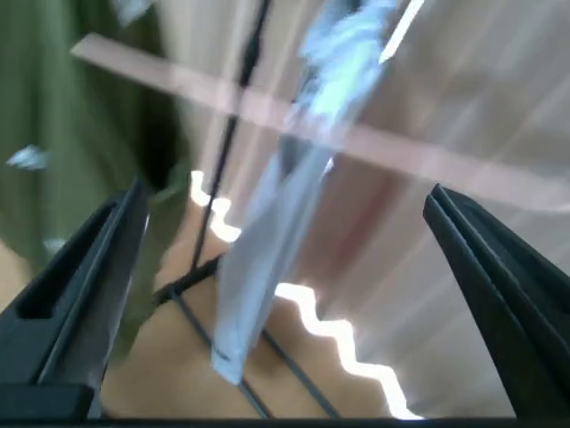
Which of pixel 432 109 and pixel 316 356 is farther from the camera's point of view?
pixel 316 356

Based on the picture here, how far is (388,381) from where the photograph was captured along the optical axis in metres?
1.156

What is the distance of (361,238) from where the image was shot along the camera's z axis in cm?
100.8

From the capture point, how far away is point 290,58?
34.10 inches

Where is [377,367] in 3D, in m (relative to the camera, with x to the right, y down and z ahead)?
(0.272, 0.458, 1.164)

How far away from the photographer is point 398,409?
3.663ft

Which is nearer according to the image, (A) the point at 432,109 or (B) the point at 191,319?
(A) the point at 432,109

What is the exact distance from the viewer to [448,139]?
737 mm

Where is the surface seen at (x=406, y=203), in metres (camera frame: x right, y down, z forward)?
(0.267, -0.022, 0.868)

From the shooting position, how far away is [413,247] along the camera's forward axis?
3.036 ft

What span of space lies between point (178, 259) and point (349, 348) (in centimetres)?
58.9

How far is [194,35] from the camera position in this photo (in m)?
0.957

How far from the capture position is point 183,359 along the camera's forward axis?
101.9cm

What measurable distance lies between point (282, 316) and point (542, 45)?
90.4 cm

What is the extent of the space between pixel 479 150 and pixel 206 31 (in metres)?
0.669

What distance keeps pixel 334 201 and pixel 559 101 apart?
19.95 inches

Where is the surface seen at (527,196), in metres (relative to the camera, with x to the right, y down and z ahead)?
(0.432, -0.031, 0.711)

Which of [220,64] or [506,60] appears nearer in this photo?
[506,60]

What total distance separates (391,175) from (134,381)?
0.805 metres

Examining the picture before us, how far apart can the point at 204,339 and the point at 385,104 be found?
2.521 ft

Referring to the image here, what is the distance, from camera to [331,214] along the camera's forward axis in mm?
1027
